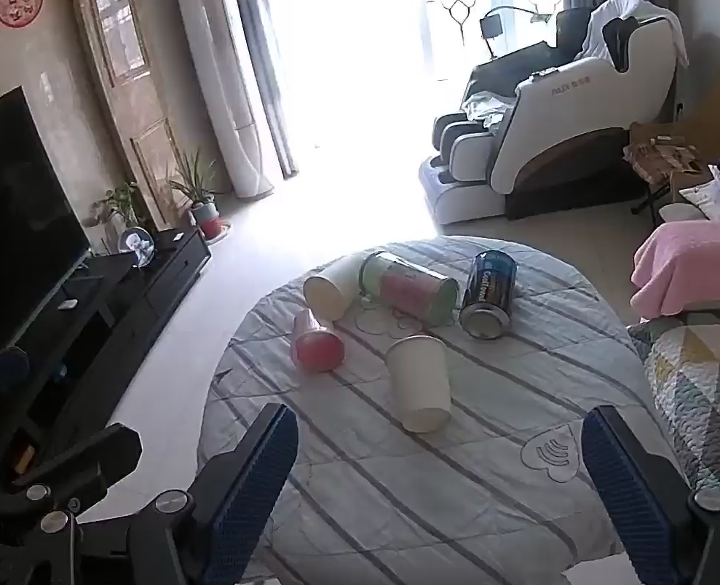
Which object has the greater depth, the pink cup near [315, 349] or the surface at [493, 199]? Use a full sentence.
Ranking the pink cup near [315, 349] and the surface at [493, 199] by depth, the farther comes out as the surface at [493, 199].
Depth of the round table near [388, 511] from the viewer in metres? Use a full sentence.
In this image, the depth of the round table near [388, 511] is roughly 0.403 m.
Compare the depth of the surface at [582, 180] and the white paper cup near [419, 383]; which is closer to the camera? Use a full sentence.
Of the surface at [582, 180] and the white paper cup near [419, 383], the one in front from the camera's view is the white paper cup near [419, 383].
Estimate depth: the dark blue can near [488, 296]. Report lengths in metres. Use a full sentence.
Judging by eye, the dark blue can near [488, 296] is 0.530 m from the camera.
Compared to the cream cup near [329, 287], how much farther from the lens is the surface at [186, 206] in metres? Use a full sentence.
With the cream cup near [329, 287] set to zero depth, the surface at [186, 206] sits at 1.954 m.
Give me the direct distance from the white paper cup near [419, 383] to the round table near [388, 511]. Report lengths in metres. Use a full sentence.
In the real scene, the white paper cup near [419, 383] and the round table near [388, 511] are separated by 0.136 m, point to point.
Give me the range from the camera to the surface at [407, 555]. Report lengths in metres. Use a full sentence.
Relative to the camera, the surface at [407, 555] sits at a depth of 0.363 m.
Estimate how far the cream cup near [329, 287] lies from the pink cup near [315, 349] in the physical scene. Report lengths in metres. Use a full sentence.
The straight-line distance between the pink cup near [315, 349] and the cream cup near [329, 287] is 0.097 m.
